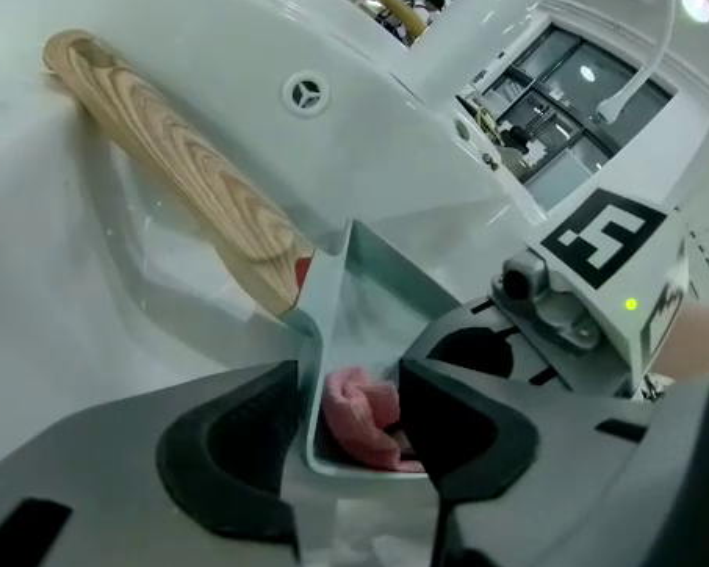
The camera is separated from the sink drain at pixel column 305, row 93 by 0.106 m.
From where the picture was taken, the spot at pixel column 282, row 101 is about 0.105 m away.
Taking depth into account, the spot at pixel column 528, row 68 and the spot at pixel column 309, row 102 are 6.914 m apart.
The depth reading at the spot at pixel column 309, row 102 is 0.111 m.
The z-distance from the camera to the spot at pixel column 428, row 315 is 0.244 m.
